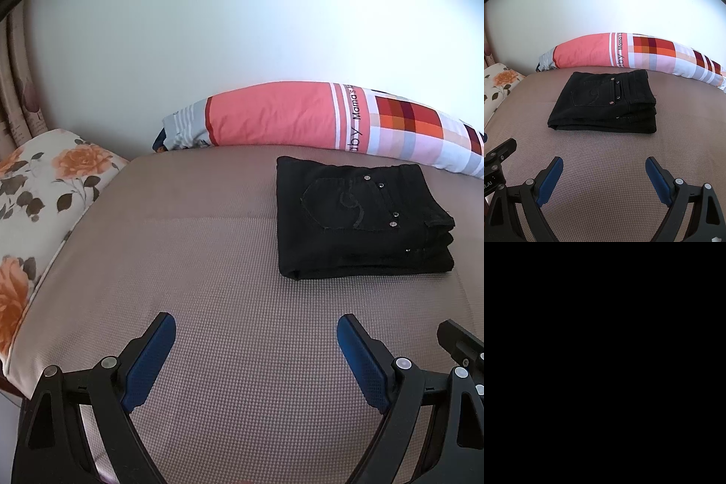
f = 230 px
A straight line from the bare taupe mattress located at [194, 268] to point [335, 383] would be 0.215 m long.
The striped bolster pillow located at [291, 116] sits 0.437 m from the camera.
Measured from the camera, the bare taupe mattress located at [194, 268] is 0.292 m away.
